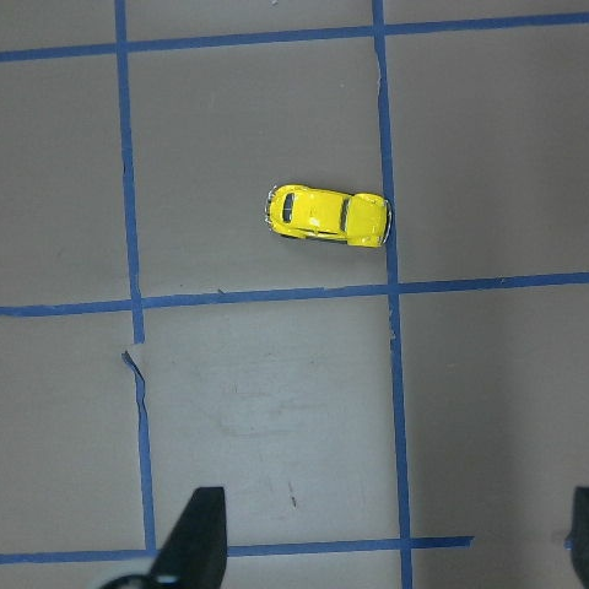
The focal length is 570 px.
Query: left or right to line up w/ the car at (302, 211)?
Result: left
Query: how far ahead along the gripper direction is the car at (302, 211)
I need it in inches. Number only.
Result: 13.6
